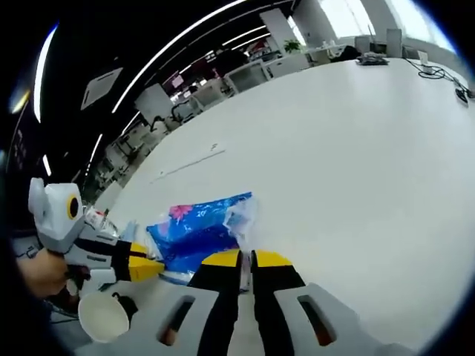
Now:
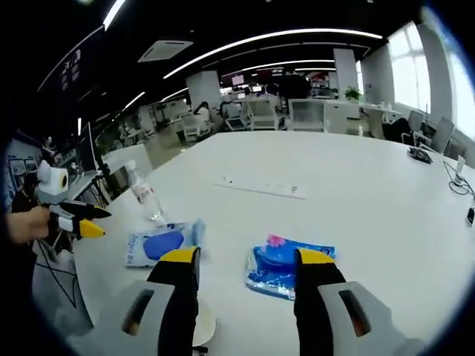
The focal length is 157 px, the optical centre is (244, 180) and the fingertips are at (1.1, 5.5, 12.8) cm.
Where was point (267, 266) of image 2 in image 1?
[173, 248]
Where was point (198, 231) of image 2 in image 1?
[129, 232]
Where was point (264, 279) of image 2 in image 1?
[173, 267]
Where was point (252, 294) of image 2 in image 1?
[167, 286]
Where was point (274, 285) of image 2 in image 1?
[184, 273]
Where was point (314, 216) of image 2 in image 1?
[231, 164]
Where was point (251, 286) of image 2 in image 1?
[164, 277]
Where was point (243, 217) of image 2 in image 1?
[165, 200]
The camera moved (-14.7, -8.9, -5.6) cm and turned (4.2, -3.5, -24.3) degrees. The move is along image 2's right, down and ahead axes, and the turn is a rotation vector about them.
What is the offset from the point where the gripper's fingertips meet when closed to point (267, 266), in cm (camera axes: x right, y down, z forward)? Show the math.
In image 1: (173, 248)
Lens distortion: too large to triangulate
Depth ≈ 21.6 cm
Right of the camera ≈ 3.6 cm
Down from the camera ≈ 13.4 cm
From the fingertips = (right, down, depth) - fingertips = (3.6, 13.4, 21.6) - (1.1, 5.5, 12.8) = (2.5, 7.9, 8.8) cm
If I closed now, would that point be between the fingertips? no
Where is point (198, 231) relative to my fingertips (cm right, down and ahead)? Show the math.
In image 1: (129, 232)
Lens distortion: too large to triangulate
Depth ≈ 30.5 cm
Right of the camera ≈ -9.6 cm
Down from the camera ≈ 10.5 cm
From the fingertips = (right, down, depth) - fingertips = (-9.6, 10.5, 30.5) - (1.1, 5.5, 12.8) = (-10.7, 5.0, 17.7) cm
If I closed now, would that point be between the fingertips? no
